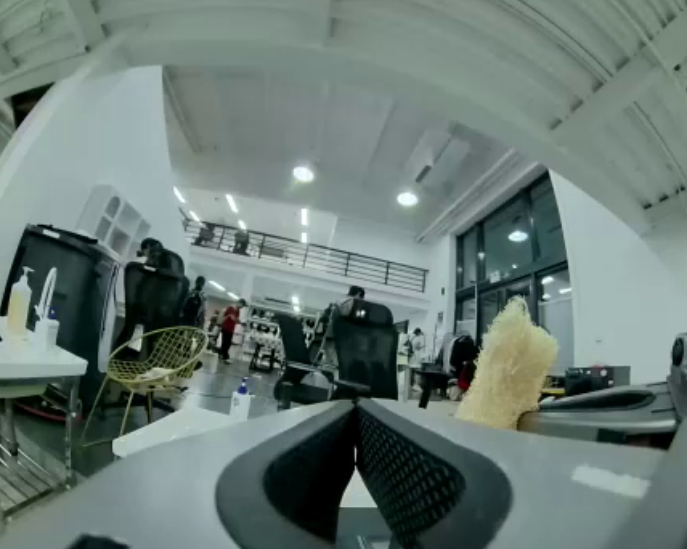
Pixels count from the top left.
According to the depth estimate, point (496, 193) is 4.62 m from the camera.
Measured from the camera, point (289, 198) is 6.58 m away.
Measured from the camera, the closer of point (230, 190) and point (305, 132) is point (305, 132).
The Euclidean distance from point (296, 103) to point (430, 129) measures 2.96 m.
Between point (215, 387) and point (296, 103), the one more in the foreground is point (215, 387).
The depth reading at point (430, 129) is 4.51 m.
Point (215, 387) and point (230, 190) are 5.47 m apart.
